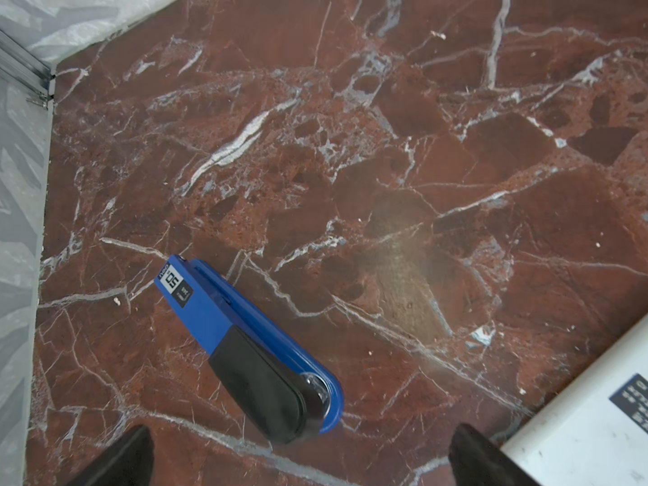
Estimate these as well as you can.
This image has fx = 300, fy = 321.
By how much, and which way, is the blue stapler seen at <245, 347> off to the side of the gripper? A rough figure will do.
left 3 centimetres

Is the labelled remote seen at <630, 412> leftwards compared to the claw?
no

How much reach is still needed along the approach axis to get level with the labelled remote seen at <630, 412>? A rough figure will do.
4 centimetres

depth from camera for the blue stapler seen at <245, 347>
A rough figure will do.
16 centimetres

